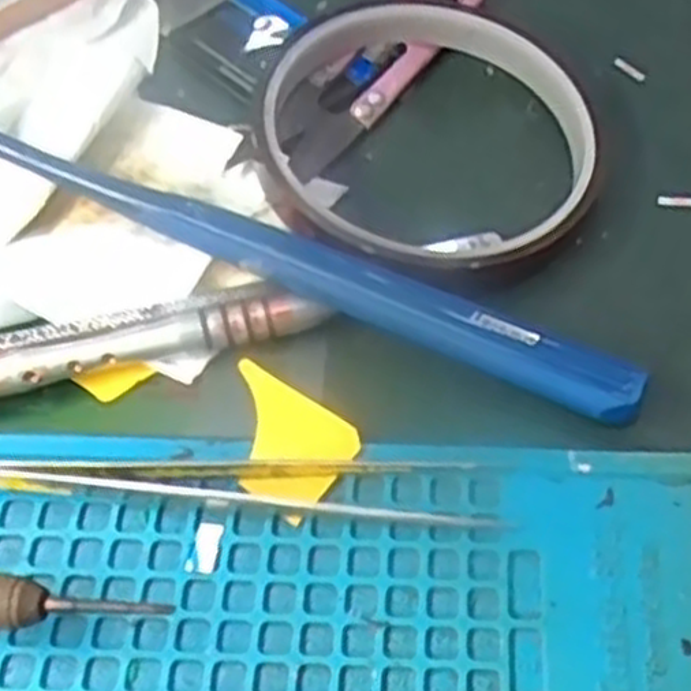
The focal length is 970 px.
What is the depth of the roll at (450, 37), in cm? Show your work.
Opposite edges: (253, 135), (601, 135)
Physical size ~ 8.6 cm
Apparent size = 601 - 253 = 348 px
Depth = focal length * physical size / apparent size = 970 * 8.6 / 348 = 24.0 cm
